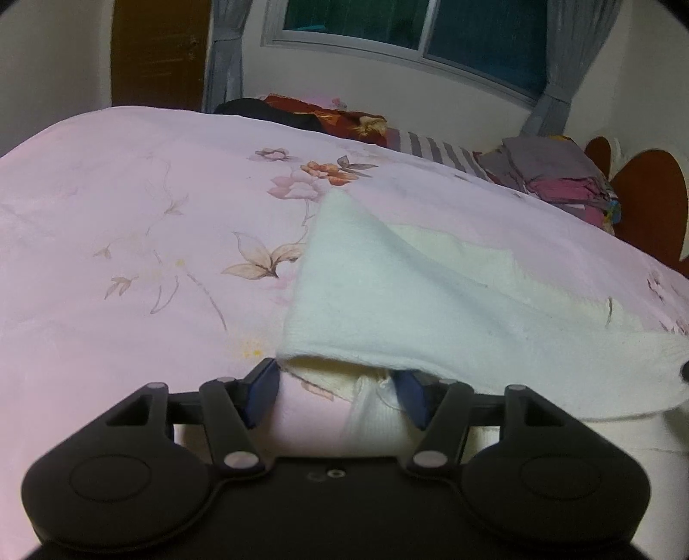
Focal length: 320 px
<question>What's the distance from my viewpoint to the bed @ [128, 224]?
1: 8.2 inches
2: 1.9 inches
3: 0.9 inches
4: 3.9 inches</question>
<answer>1</answer>
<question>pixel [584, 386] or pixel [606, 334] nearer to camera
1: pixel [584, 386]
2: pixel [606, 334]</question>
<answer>1</answer>
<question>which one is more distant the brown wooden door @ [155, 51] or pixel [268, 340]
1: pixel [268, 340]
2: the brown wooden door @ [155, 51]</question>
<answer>2</answer>
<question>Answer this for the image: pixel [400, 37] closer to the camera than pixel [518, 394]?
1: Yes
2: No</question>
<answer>2</answer>
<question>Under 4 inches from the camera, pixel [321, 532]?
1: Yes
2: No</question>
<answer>1</answer>
